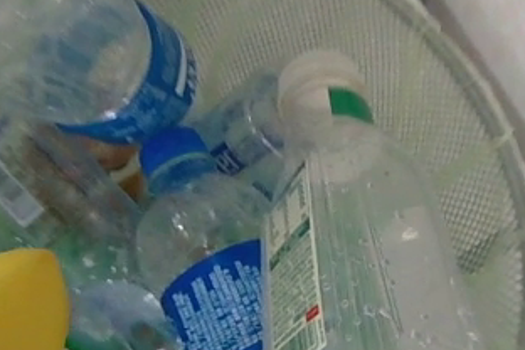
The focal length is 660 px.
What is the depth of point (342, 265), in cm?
20.6
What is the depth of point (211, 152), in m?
0.303
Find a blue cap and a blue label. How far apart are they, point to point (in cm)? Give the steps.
Blue cap: pixel (174, 143), depth ~ 29.3 cm
Blue label: pixel (212, 303), depth ~ 24.3 cm
Offset across the image ~ 6.1 cm
Depth offset = 29.3 - 24.3 = 5.0 cm
Straight-line distance = sqrt(offset across the image**2 + depth offset**2) = sqrt(6.1**2 + 5.0**2) = 7.9 cm
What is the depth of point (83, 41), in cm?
27.8
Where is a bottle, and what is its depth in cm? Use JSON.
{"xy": [197, 236], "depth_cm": 25.7}
